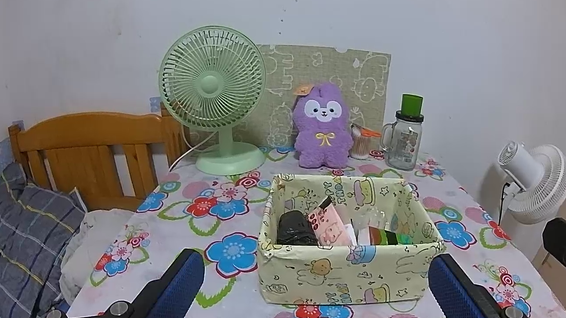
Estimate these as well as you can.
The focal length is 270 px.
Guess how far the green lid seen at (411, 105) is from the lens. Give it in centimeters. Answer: roughly 60.4 cm
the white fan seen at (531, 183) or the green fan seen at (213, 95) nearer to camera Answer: the green fan
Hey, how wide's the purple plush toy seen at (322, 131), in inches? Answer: roughly 5.3 in
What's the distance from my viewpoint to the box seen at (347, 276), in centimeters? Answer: roughly 26.5 cm
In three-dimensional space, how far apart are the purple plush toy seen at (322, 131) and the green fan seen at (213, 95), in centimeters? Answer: roughly 26.6 cm
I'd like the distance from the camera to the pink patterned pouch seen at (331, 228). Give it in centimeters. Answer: roughly 32.1 cm
